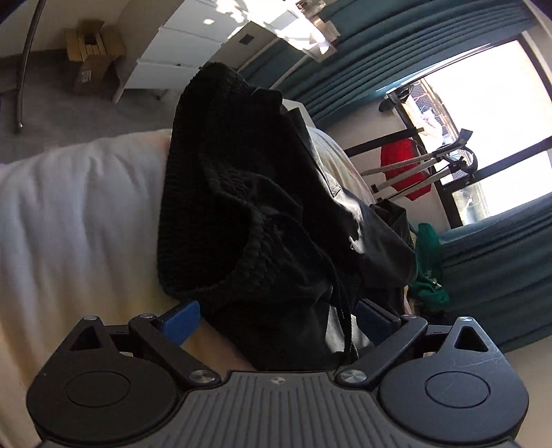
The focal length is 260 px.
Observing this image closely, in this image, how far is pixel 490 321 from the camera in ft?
4.959

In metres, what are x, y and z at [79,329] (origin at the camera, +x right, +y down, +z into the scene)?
(-0.075, 0.034, 0.072)

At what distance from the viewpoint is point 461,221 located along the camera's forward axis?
156.3 centimetres

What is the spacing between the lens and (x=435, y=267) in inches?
61.03

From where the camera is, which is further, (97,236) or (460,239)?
(460,239)

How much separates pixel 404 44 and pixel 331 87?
0.634 meters

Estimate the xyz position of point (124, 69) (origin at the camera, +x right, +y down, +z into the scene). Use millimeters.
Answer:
(-640, -708, 750)

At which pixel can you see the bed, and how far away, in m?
[79,214], 0.166 m

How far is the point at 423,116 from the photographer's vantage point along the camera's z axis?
1.548 metres

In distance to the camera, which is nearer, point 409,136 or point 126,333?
point 126,333

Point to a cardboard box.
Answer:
(91,52)

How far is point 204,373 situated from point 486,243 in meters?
1.969

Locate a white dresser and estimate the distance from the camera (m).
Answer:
[186,52], 0.821 m

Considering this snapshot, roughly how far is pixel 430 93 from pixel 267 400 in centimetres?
212.9

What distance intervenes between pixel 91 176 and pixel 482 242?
77.94 inches

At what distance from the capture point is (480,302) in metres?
1.496

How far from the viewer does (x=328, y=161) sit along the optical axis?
0.578m

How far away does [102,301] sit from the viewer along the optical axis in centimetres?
16.1

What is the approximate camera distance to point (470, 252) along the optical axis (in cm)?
146.3

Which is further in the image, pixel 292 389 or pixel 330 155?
pixel 330 155
